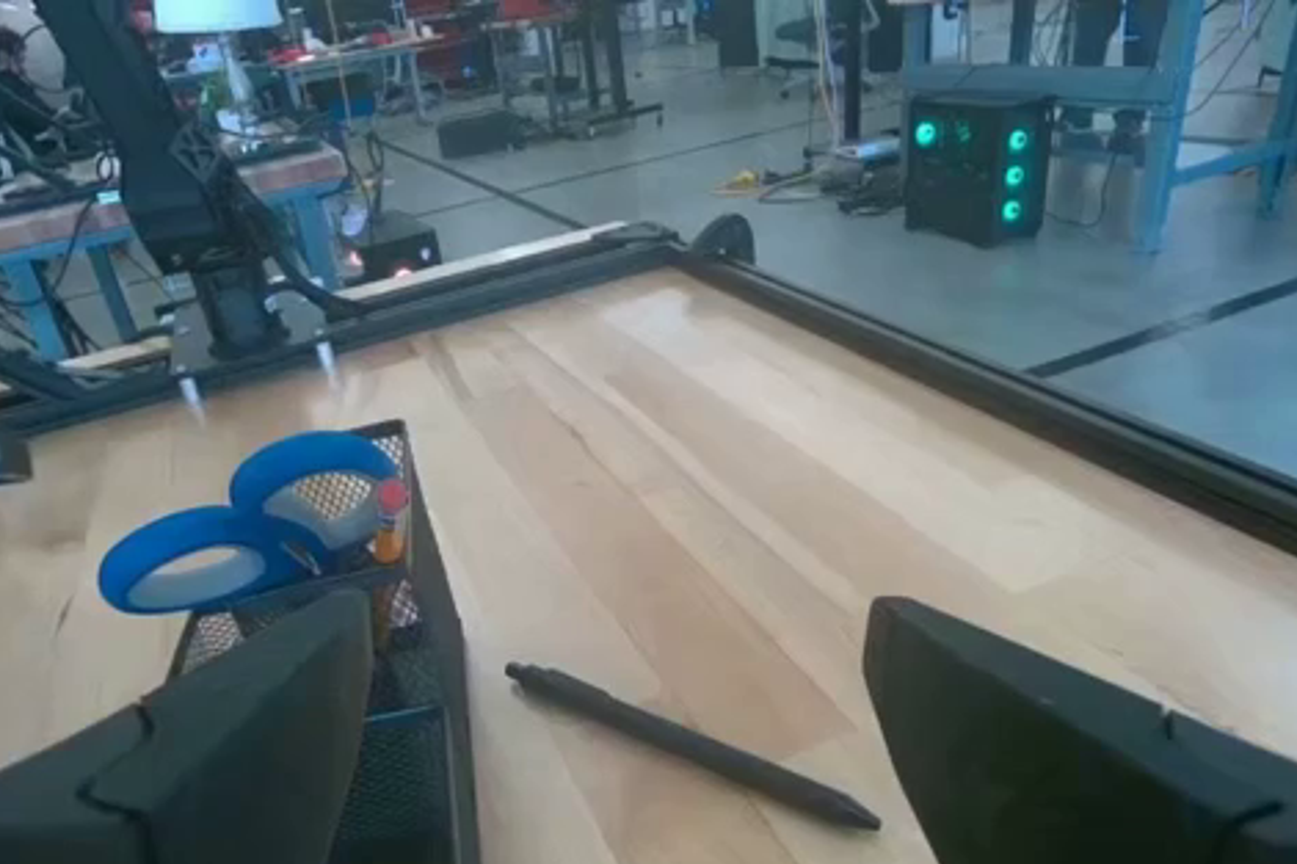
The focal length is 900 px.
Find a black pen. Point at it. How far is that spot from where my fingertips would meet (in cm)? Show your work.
Where the fingertips would meet: pixel (638, 646), depth ≈ 10.9 cm
Black pen: pixel (685, 746), depth ≈ 30.6 cm
Forward = object depth − fingertip depth = 30.6 − 10.9 = 19.7 cm
Right of the fingertips ≈ 3.5 cm
Down from the fingertips ≈ 6.8 cm
Distance = √(forward² + right² + down²) = √(19.7² + 3.5² + 6.8²) = 21.1 cm
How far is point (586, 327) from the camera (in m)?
0.713
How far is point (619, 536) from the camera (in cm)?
43.8
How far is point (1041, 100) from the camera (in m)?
2.948
